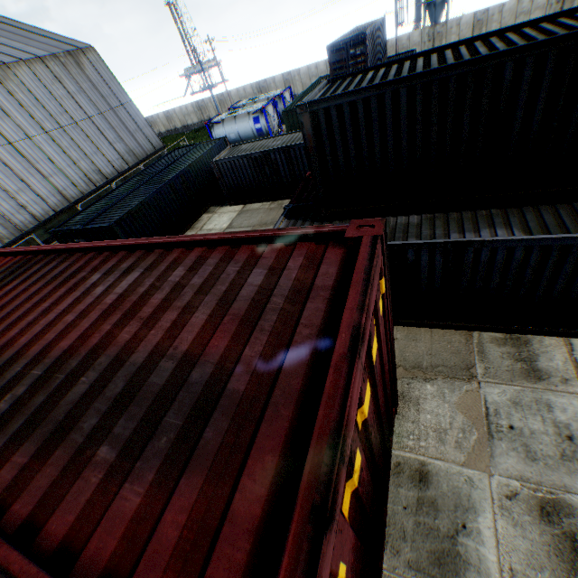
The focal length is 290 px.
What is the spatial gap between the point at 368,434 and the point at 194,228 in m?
18.2

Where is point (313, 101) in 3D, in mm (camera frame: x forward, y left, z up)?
(6586, -566, 4271)

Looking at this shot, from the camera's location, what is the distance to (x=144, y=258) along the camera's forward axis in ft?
10.8

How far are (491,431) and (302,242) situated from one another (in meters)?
6.50

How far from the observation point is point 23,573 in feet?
3.81

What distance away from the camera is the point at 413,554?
515 centimetres

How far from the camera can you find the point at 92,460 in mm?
1573

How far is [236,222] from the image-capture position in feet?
56.6

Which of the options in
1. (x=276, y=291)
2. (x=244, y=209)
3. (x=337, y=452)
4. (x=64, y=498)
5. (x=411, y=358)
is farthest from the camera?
(x=244, y=209)

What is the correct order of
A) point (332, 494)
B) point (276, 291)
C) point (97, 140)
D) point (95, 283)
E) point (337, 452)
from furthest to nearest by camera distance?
point (97, 140) > point (95, 283) > point (276, 291) > point (337, 452) > point (332, 494)

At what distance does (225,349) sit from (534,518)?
265 inches

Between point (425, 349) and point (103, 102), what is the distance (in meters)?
34.9

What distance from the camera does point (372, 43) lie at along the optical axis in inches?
803

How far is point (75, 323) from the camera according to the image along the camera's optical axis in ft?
8.80

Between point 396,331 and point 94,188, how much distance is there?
2858 cm

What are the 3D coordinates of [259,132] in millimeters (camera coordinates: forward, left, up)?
(28375, 2882, 15385)

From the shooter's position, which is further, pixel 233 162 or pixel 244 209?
pixel 244 209

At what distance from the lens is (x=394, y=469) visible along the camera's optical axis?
242 inches

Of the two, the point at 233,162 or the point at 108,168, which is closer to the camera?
the point at 233,162

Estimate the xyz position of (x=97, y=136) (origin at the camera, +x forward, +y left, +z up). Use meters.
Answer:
(26.59, 17.58, 14.00)

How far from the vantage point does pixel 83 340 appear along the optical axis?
8.03ft

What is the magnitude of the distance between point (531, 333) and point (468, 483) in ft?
13.8

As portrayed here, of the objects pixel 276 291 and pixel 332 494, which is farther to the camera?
pixel 276 291
